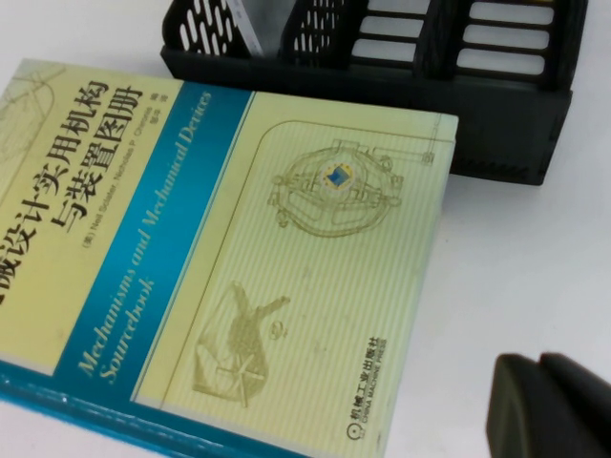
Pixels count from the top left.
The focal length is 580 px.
Prompt: So how far away from us is the spot at pixel (591, 278) in this picture?
Response: 35.2 cm.

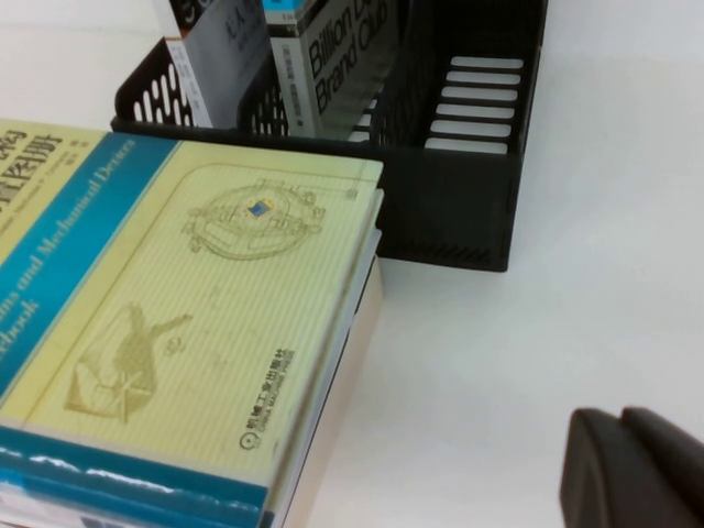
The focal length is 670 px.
Prompt: So how far away from us is the spot at pixel (362, 323) in this picture?
Response: 37.5 cm.

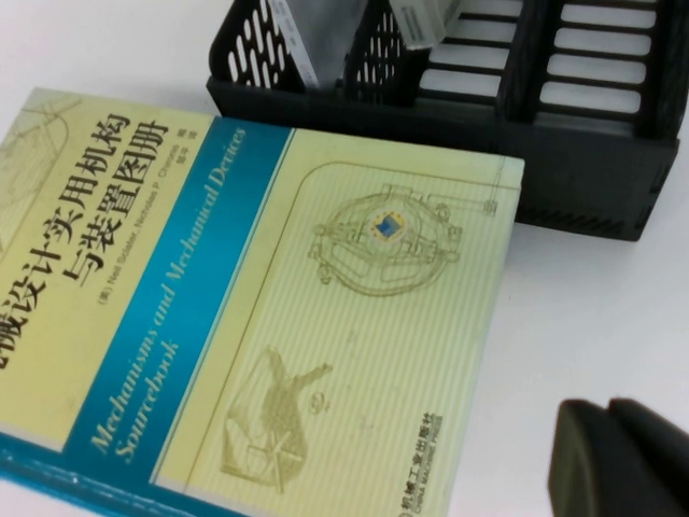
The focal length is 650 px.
Prompt: So how far away from us is the spot at pixel (337, 301) in this picture?
Response: 27.5 cm.

